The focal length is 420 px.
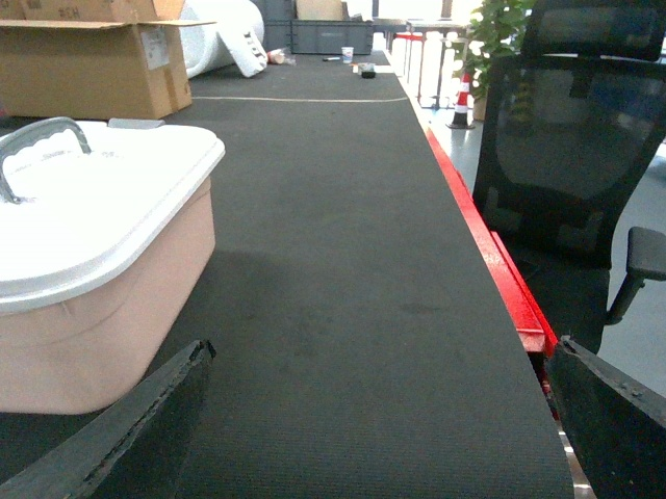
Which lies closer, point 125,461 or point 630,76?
point 125,461

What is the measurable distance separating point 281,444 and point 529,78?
4.168 feet

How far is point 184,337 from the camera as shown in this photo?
41.6 cm

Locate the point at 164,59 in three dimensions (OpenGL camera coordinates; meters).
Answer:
(-0.507, 0.581, -1.209)

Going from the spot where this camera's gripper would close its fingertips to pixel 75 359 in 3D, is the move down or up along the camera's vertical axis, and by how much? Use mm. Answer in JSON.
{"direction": "down", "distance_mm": 47}

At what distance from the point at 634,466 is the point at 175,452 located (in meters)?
0.089

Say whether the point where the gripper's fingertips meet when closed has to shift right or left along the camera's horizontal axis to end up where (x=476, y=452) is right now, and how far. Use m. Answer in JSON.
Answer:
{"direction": "right", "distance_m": 0.096}

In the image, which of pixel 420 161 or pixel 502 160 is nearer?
pixel 420 161

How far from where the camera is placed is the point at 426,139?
104.1 centimetres

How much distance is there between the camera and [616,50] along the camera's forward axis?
1.108 metres

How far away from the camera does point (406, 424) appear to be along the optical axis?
337 mm

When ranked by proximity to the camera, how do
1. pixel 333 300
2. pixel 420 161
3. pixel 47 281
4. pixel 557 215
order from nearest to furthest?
pixel 47 281, pixel 333 300, pixel 420 161, pixel 557 215

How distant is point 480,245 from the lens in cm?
58.5

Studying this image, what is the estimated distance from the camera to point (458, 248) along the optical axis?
57.7 cm

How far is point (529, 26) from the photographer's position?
1.132 metres

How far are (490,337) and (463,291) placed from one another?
0.259 ft

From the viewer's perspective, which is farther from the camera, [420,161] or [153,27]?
[153,27]

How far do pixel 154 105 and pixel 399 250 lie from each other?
0.951 meters

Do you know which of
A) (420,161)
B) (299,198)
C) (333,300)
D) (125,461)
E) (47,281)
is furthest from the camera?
(420,161)

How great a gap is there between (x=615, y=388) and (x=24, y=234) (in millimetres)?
331

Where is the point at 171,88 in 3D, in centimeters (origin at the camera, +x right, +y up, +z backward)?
(-51.0, 51.7, -126.1)

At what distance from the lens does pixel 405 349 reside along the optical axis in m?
0.406

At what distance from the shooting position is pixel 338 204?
0.709 meters

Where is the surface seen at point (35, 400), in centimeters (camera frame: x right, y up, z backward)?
(-22.5, -10.6, -30.9)

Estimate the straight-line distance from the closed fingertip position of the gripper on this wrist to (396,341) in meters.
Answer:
0.325

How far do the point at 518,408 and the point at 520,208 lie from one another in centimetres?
109.7

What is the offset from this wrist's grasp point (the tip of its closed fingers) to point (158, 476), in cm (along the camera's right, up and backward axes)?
(-4.4, -2.0, 2.0)
